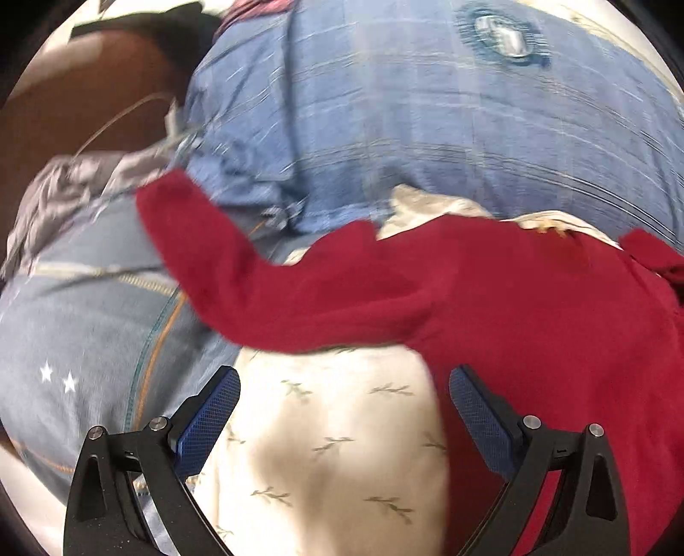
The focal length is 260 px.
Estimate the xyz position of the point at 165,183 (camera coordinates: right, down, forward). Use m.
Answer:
(-0.245, -0.147, 0.276)

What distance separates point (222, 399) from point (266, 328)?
134 millimetres

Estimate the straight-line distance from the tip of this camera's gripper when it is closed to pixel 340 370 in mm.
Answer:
63

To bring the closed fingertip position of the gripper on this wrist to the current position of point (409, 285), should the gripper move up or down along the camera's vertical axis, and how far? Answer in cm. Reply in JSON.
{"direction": "up", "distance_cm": 3.9}

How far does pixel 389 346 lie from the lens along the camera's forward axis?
19.9cm

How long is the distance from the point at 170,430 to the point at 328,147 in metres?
0.387

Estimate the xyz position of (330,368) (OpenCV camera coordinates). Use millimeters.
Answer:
(-11, 58, 190)

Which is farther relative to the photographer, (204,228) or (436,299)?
(204,228)

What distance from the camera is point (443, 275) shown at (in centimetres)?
23.0

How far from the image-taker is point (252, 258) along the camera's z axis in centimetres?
29.4

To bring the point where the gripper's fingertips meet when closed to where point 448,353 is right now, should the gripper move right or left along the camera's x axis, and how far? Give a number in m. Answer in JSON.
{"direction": "right", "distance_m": 0.075}

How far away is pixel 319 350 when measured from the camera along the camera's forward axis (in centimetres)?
20.5

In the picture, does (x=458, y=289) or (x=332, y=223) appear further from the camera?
(x=332, y=223)

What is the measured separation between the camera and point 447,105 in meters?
0.288

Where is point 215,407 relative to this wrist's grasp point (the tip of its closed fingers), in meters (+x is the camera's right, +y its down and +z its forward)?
(-0.048, 0.009, -0.048)

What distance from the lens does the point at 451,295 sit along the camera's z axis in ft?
0.693

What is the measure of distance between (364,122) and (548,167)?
0.292m

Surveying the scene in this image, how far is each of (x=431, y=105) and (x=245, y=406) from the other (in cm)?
42.2

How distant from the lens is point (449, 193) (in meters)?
0.341

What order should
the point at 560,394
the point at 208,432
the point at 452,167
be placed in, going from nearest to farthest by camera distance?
the point at 208,432
the point at 560,394
the point at 452,167

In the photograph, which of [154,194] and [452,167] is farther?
[452,167]

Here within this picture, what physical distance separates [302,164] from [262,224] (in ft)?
0.368

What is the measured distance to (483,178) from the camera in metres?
0.317

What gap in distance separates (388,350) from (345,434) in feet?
0.238

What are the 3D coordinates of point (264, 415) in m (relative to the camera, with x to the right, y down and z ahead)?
(-0.057, 0.089, 0.167)

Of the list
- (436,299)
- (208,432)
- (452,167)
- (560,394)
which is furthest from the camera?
(452,167)

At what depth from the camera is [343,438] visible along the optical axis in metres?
0.149
